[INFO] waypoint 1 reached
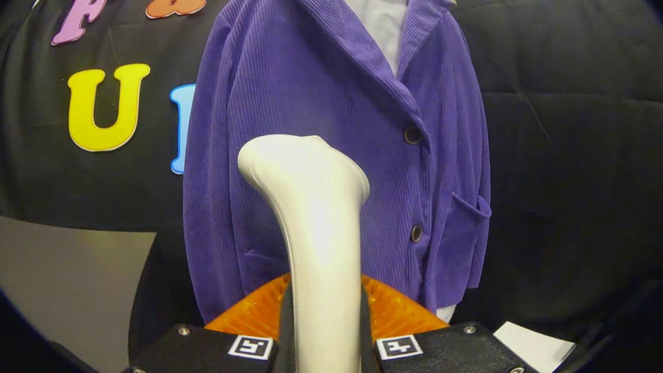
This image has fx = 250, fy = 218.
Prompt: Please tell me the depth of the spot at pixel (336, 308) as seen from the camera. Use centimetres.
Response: 10.7

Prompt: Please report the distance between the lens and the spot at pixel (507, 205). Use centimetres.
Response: 63.1

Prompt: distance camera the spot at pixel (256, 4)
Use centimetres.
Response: 18.9

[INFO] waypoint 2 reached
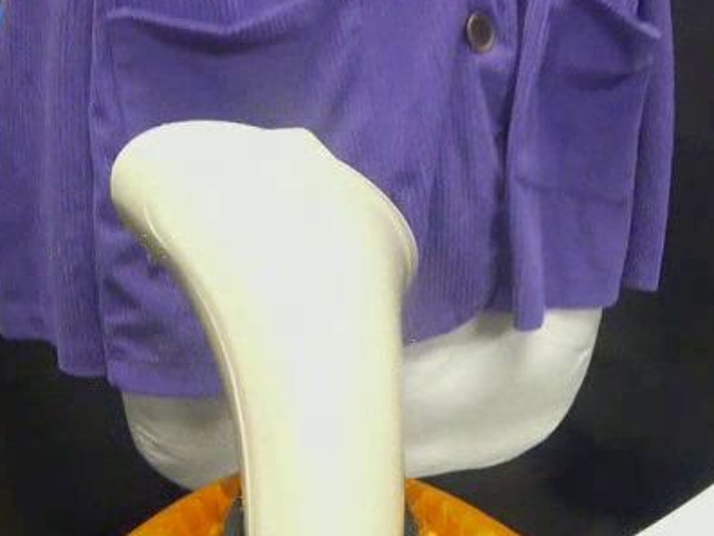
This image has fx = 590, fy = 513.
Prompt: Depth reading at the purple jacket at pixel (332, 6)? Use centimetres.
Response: 26.7

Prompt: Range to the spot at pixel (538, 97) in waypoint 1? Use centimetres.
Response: 49.0

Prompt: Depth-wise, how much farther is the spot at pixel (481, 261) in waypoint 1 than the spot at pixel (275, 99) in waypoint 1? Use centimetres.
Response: 15.9

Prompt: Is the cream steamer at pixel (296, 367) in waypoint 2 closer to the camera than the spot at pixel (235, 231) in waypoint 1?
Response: Yep.

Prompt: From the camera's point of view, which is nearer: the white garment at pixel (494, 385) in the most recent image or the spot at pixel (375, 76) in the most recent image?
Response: spot at pixel (375, 76) in the most recent image

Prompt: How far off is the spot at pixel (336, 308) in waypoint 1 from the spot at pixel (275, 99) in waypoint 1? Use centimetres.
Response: 19.5

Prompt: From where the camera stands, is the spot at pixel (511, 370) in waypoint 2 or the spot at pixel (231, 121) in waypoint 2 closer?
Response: spot at pixel (231, 121) in waypoint 2

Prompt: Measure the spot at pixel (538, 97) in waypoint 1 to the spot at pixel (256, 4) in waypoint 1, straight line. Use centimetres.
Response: 72.7

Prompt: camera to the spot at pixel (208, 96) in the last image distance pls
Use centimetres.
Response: 26.8

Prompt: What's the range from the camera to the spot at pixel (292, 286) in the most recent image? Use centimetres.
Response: 12.8

